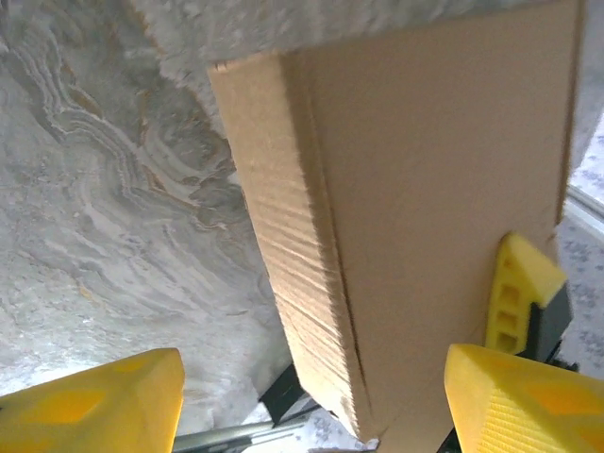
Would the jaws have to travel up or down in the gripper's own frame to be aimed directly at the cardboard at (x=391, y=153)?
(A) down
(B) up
(B) up

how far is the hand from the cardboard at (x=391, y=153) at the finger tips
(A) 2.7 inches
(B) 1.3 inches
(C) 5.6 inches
(A) 2.7 inches

